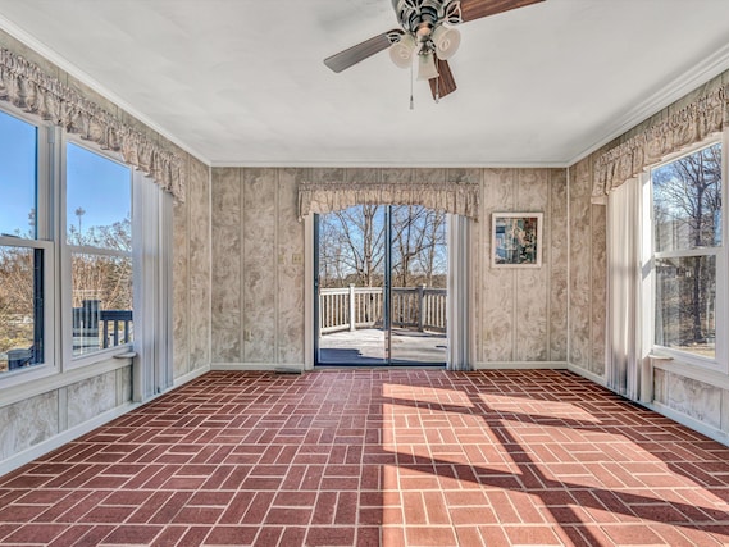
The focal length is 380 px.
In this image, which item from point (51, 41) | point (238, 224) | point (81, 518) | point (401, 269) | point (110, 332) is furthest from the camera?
point (401, 269)

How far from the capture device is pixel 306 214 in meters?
4.72

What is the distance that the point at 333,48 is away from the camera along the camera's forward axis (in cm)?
241

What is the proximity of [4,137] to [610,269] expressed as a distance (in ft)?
16.3

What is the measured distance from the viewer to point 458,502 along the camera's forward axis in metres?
2.02

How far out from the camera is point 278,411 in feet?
10.9

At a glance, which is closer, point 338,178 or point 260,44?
point 260,44

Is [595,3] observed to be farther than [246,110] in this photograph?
No

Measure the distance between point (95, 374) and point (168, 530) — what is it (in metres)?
1.67

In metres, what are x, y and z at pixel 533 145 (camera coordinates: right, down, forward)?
(1.83, -1.39, 4.21)

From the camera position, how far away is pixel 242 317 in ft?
15.8

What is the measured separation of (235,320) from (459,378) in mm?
2807

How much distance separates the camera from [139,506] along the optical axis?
1963mm

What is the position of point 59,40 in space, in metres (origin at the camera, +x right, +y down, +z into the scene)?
(-1.88, -1.44, 2.33)

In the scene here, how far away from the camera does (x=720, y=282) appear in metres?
2.76

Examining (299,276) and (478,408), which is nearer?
(478,408)

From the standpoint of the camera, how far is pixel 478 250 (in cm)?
486

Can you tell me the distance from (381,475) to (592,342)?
10.7 feet

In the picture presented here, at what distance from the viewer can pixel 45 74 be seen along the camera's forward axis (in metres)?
2.31

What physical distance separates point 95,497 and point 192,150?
3481 millimetres

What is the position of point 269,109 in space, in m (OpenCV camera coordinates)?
(-0.82, -1.41, 3.28)

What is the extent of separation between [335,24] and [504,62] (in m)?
1.17

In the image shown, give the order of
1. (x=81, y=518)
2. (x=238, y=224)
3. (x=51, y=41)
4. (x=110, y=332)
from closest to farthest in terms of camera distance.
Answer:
(x=81, y=518), (x=51, y=41), (x=110, y=332), (x=238, y=224)
